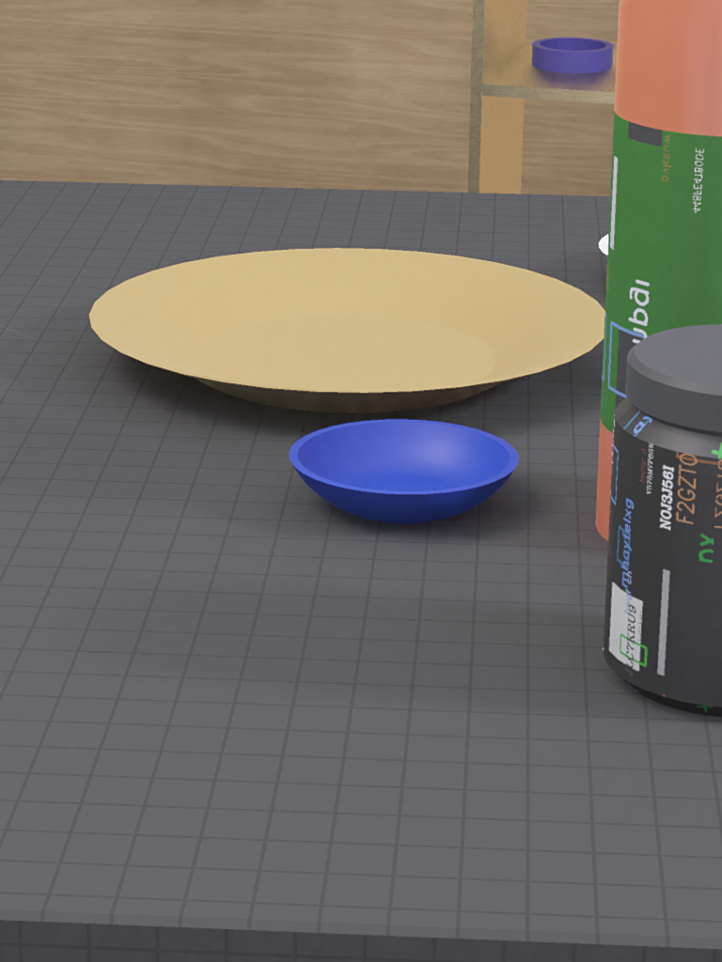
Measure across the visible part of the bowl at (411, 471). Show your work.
True span ~ 7.6 cm
Opposite edges: (297, 471), (511, 471)
Span in the image = 511 - 297 = 214 px
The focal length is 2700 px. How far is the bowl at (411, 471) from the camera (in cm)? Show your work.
Distance = focal length * true span / span in the image = 2700 * 7.6 / 214 = 95.9 cm
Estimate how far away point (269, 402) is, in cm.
108.4
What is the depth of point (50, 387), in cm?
110.9
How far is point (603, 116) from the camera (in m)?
3.697
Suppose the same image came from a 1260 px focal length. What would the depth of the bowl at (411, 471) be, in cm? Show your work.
Distance = focal length * true span / span in the image = 1260 * 7.6 / 214 = 44.7 cm
